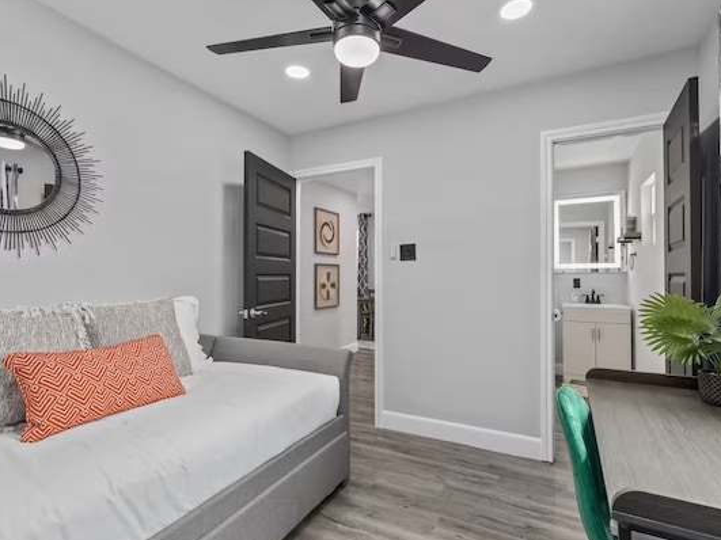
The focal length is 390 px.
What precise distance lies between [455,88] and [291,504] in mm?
2697

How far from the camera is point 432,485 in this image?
2254 millimetres

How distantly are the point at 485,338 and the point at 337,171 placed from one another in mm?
1815

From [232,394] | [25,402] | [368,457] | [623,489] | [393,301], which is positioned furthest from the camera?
[393,301]

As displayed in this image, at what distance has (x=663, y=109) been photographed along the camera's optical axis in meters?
2.37

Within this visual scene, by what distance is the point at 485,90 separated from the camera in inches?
110

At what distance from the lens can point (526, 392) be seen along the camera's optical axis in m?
2.67

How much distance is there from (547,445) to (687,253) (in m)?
1.46

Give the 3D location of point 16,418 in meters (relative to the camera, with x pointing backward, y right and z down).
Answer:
(-1.42, -1.25, 0.54)

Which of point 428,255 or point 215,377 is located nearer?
point 215,377

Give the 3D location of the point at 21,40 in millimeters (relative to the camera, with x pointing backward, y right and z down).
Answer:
(-1839, -1589, -1077)

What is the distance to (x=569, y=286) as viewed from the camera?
482cm

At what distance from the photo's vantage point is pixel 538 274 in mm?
2647

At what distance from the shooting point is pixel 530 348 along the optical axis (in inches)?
105

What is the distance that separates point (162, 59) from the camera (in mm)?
2386

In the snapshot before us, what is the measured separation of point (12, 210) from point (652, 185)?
4443mm

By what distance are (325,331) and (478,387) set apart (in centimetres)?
294

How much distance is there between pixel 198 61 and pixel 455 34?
1525 mm

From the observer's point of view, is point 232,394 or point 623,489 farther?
point 232,394

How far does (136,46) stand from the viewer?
2258mm

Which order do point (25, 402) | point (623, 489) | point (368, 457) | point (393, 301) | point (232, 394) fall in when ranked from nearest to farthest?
1. point (623, 489)
2. point (25, 402)
3. point (232, 394)
4. point (368, 457)
5. point (393, 301)

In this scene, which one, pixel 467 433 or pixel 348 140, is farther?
pixel 348 140

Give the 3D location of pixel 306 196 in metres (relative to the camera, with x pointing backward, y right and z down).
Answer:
(-5.11, -0.70, -0.96)
